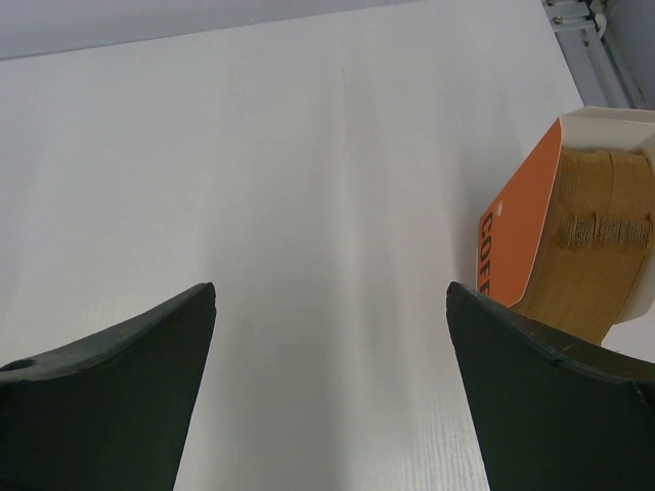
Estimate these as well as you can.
With respect to the fingers, the orange cardboard box near <510, 229> is located on the right.
Projected onto the approach axis, the distance from the fingertips to the orange cardboard box near <510, 229> comes to 3.4 inches.
